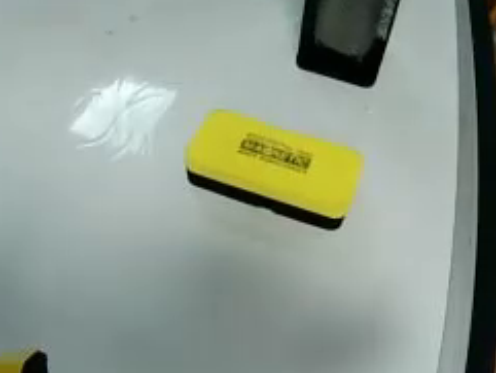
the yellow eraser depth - 0.271 meters
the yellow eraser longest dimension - 0.110 meters
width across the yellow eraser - 0.052 meters
